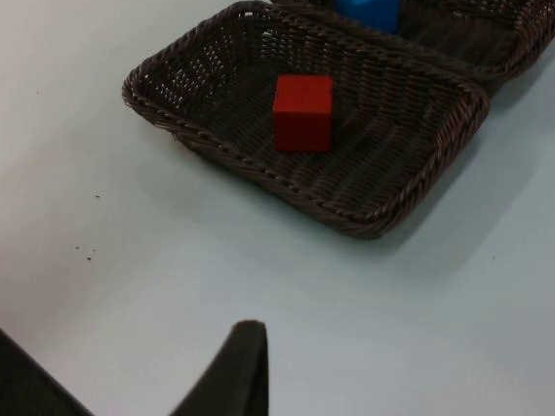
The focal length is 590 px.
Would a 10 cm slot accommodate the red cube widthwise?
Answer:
yes
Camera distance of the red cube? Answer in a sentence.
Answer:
It's about 51.0 cm away.
